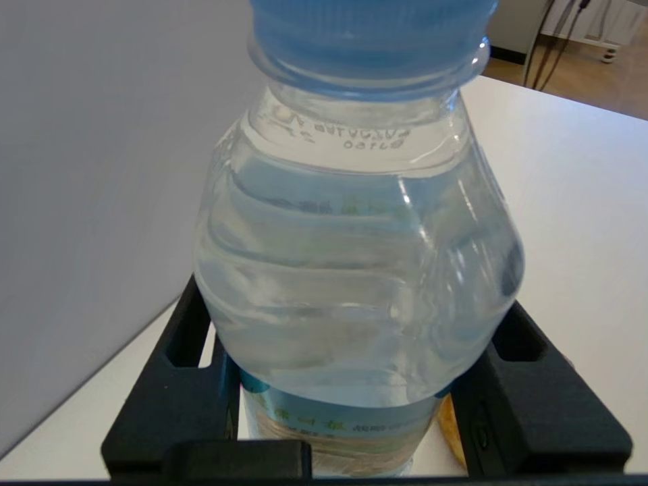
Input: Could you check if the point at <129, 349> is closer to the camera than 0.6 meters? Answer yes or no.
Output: Yes.
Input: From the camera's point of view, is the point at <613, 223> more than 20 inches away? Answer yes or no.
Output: No.
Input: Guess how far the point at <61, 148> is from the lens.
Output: 201 millimeters.
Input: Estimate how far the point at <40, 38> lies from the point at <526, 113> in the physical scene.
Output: 555 millimeters.
